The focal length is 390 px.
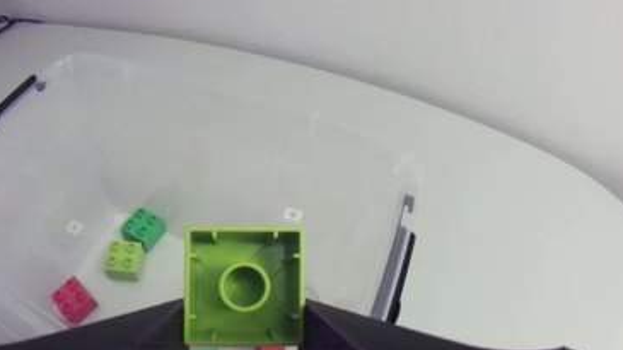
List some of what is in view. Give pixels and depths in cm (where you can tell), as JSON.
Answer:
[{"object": "container", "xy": [231, 89]}, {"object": "lime green brick", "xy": [244, 280], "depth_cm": 10.1}]

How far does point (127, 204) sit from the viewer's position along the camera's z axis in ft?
1.17

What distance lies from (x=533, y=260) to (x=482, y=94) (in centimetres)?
25.0

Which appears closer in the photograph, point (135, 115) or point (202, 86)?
point (202, 86)

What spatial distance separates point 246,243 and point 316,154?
0.14m

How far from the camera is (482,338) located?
32.9 cm

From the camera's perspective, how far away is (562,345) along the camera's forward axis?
0.33 metres

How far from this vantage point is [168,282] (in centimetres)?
32.9

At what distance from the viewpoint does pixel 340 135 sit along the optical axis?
0.23 m

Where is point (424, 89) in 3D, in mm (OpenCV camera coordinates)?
(171, -128, 559)

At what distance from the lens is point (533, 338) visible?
1.094 feet

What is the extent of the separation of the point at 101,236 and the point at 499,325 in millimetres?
416

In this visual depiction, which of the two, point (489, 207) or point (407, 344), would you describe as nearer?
point (407, 344)

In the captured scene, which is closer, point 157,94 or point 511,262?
point 157,94

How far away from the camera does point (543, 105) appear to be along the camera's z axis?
49.7 centimetres

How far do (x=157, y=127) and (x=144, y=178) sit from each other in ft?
0.23

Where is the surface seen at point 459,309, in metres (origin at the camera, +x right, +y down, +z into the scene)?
(0.150, 0.128, 0.348)

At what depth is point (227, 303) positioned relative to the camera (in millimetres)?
93
